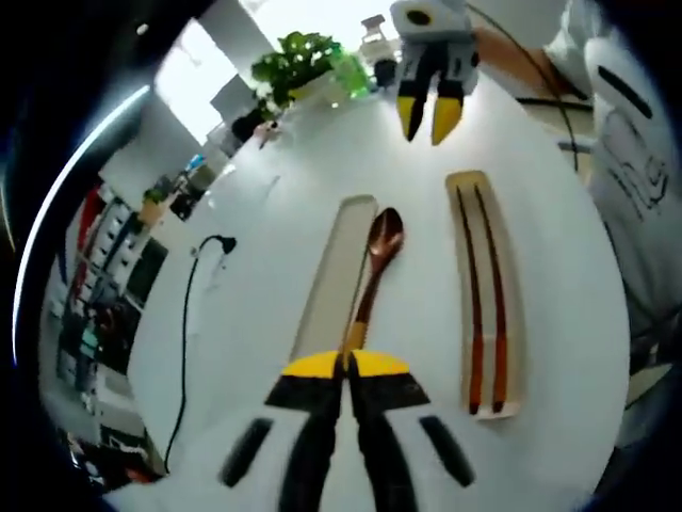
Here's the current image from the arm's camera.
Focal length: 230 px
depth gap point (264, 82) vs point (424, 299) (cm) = 44.7
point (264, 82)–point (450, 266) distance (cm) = 91.4
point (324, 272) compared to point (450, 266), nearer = point (450, 266)
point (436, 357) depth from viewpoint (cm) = 15.6
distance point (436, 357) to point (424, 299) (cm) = 5.5
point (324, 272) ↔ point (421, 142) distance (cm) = 26.3
